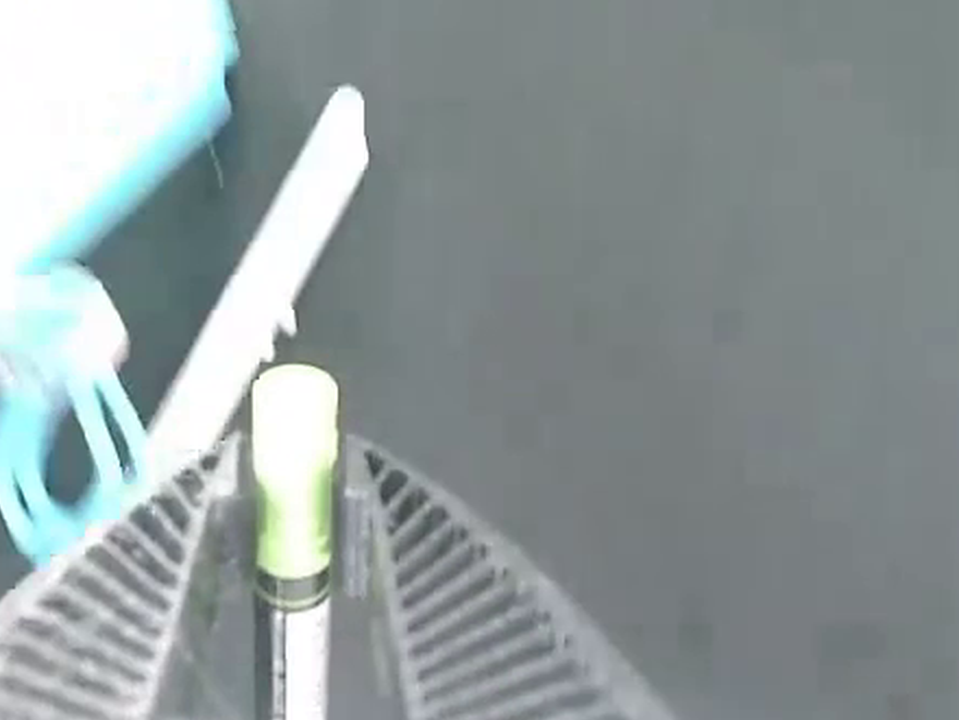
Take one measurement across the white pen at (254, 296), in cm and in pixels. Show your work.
Actual span ≈ 2.5 cm
Opposite edges: (227, 281), (294, 318)
Apparent span = √((294 − 227)² + (318 − 281)²) = 77 px
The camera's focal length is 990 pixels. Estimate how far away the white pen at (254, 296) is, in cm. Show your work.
Depth = focal length × actual span ÷ apparent span = 990 × 2.5 ÷ 77 = 32.1 cm
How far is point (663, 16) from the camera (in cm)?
37.7
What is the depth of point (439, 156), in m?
0.351
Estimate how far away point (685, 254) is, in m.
0.355
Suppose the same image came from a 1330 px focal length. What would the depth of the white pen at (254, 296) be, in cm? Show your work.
Depth = focal length × actual span ÷ apparent span = 1330 × 2.5 ÷ 77 = 43.2 cm
